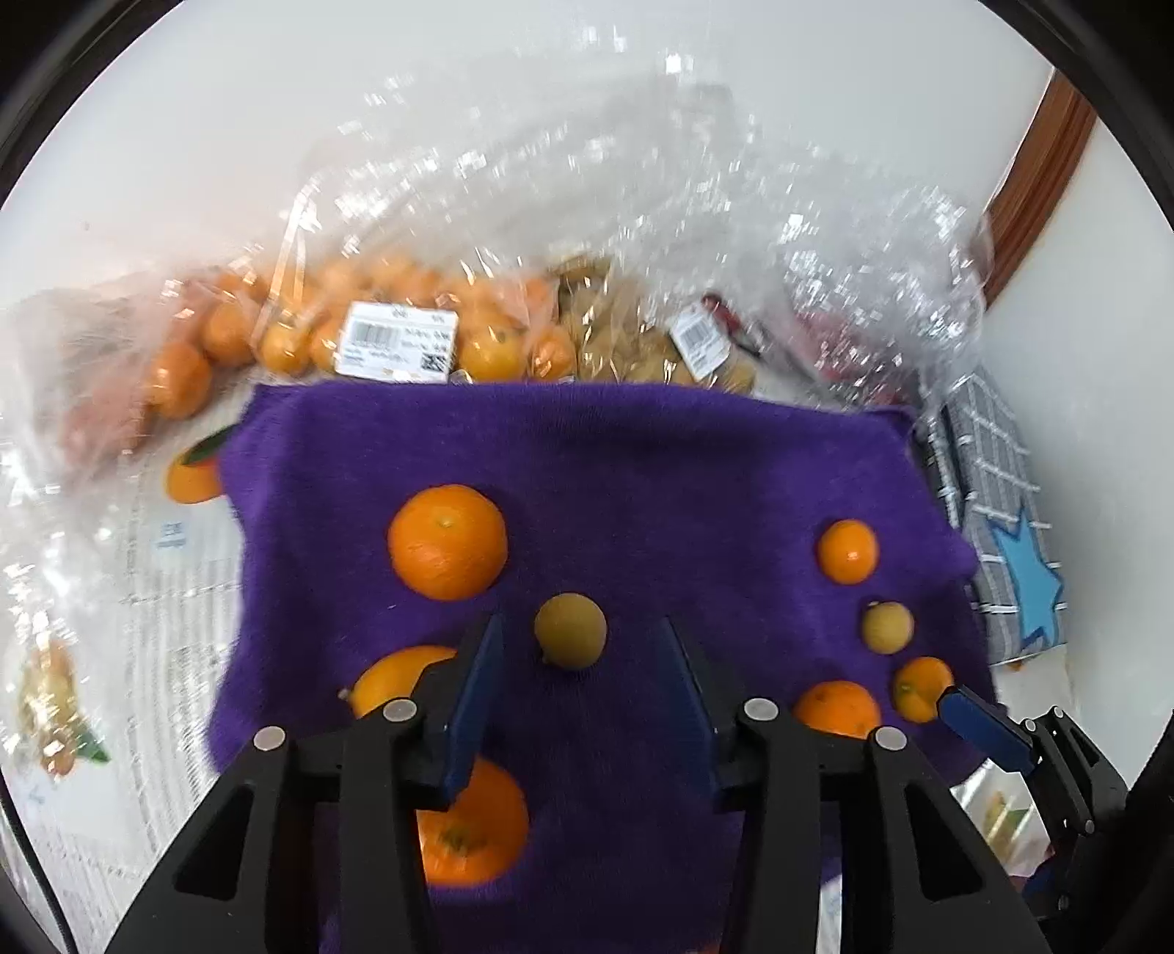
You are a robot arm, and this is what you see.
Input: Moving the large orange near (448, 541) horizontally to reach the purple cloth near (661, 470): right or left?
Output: right
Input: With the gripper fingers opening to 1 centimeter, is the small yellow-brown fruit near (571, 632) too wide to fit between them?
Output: yes
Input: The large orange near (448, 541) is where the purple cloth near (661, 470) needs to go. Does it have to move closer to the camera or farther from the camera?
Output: closer
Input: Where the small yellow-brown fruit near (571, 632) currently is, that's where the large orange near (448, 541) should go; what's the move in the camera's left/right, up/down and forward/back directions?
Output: right 3.9 centimeters, down 3.0 centimeters and forward 0.5 centimeters
